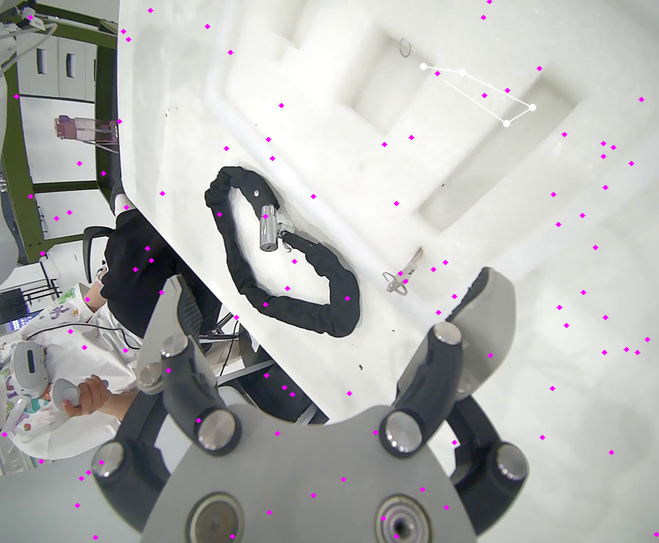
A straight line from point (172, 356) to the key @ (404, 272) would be 0.142m long.
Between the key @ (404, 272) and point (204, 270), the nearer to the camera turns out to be the key @ (404, 272).
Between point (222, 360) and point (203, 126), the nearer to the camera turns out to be point (203, 126).
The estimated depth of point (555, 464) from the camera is 0.182m.
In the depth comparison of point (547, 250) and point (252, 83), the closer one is point (547, 250).
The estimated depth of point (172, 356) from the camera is 0.078m.
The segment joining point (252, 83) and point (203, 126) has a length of 0.108m.
